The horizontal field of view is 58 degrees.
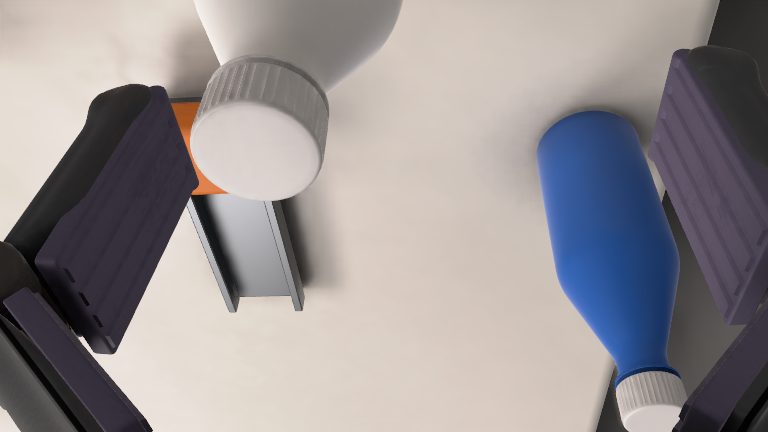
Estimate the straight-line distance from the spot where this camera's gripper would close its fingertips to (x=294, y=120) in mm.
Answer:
33

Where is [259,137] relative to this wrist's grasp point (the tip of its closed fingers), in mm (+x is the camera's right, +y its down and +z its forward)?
(-34, 1, 26)

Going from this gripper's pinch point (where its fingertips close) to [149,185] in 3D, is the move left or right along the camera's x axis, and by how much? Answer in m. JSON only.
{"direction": "left", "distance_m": 0.046}

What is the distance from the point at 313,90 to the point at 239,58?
0.02 meters

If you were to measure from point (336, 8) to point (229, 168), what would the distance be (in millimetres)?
56

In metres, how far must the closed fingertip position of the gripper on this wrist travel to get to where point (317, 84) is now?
0.04

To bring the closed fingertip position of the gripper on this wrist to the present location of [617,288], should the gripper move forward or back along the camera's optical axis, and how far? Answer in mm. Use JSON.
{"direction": "forward", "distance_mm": 181}

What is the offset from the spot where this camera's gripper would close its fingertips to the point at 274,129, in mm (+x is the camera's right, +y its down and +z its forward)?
(-30, 0, 24)

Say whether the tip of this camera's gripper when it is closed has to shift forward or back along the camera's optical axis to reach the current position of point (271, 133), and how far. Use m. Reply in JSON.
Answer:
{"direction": "forward", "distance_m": 0.025}

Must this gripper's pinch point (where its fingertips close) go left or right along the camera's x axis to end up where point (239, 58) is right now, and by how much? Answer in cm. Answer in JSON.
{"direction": "left", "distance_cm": 4.0}

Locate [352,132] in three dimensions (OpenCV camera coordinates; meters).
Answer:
(-0.019, -0.050, 0.413)

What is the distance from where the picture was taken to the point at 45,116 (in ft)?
1.36

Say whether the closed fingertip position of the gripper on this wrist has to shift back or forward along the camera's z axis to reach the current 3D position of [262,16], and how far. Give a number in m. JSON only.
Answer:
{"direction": "forward", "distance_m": 0.045}

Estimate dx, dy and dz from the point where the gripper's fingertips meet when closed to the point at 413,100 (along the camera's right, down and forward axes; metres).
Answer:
(0.012, -0.047, 0.260)

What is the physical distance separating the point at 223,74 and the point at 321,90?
0.079 feet

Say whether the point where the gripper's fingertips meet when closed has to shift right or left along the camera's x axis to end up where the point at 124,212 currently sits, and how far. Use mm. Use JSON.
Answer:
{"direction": "left", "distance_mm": 48}

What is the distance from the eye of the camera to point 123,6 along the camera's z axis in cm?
35.9

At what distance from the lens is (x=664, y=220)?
13.43 inches

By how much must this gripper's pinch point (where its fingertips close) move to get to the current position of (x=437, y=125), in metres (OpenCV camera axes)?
(0.027, -0.034, 0.272)

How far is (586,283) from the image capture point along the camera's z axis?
327mm
